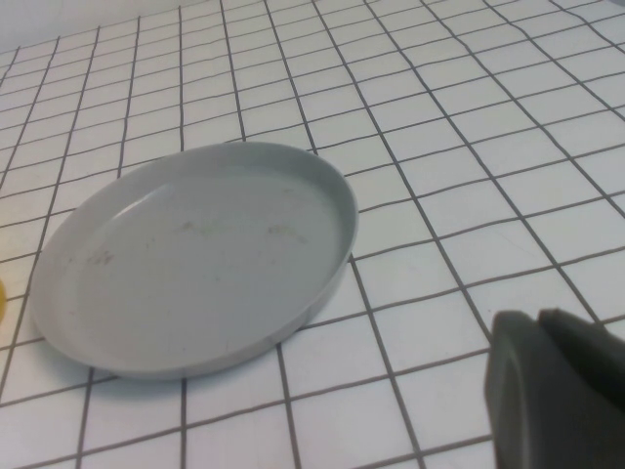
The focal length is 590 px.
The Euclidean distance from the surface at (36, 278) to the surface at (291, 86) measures 0.262m.
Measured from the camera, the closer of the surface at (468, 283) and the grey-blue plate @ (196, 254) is the surface at (468, 283).
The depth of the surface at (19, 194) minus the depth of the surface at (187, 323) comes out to 0.133m.
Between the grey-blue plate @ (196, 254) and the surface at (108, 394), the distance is 0.097m.
